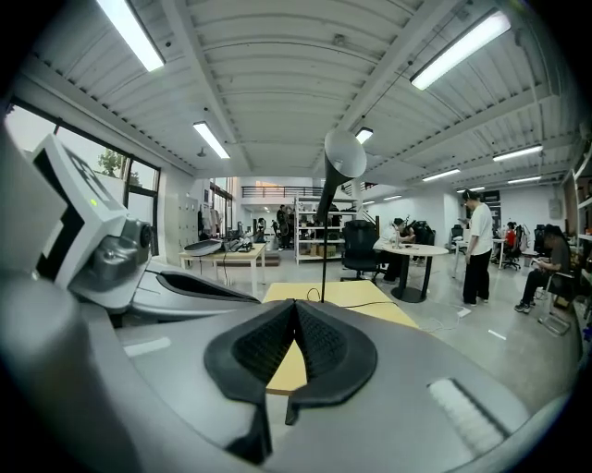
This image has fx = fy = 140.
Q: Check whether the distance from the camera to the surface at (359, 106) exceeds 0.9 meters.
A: Yes
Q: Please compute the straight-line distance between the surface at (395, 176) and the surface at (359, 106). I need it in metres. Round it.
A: 4.9
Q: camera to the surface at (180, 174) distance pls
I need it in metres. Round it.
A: 3.9
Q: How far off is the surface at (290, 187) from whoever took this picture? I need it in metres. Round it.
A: 6.1
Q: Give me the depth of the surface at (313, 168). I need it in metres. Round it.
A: 5.1
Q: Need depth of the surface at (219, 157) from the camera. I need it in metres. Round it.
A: 4.0
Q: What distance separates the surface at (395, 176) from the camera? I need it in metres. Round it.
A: 5.3
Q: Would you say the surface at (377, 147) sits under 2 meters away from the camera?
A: No
